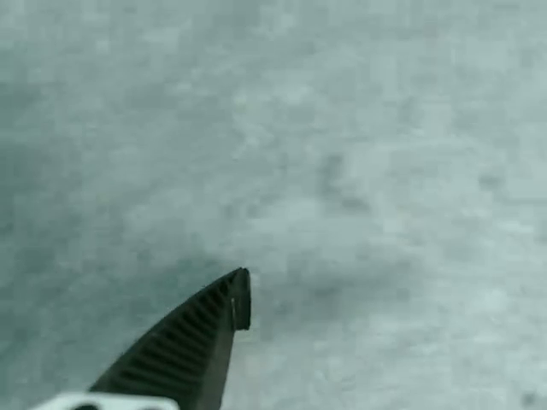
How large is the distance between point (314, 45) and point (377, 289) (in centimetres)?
8.7

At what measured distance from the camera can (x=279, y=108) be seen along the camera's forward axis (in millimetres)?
128

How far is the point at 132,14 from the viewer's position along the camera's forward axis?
0.391 feet

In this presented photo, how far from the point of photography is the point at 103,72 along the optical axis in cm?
12.1

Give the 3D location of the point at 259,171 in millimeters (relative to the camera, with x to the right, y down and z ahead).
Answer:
(-8, -12, 130)

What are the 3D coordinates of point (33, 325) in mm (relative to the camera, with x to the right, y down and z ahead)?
(-83, 40, 129)

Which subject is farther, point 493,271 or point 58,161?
point 493,271

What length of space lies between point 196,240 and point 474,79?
0.363ft

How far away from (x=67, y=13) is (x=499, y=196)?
156 millimetres

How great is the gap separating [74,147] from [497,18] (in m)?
0.147

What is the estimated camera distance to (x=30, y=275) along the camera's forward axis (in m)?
0.126

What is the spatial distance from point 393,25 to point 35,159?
0.406 feet

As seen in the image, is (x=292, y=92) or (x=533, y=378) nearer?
(x=292, y=92)

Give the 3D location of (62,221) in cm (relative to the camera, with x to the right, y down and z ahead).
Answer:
(-7.1, 0.5, 12.6)

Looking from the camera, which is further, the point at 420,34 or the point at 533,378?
the point at 533,378

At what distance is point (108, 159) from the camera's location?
0.125m

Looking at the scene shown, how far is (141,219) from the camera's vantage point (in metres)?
0.128

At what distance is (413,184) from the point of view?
13.6 centimetres

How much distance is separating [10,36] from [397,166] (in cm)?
13.0

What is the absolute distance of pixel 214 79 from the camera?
12.4 centimetres

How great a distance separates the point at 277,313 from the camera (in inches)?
5.41
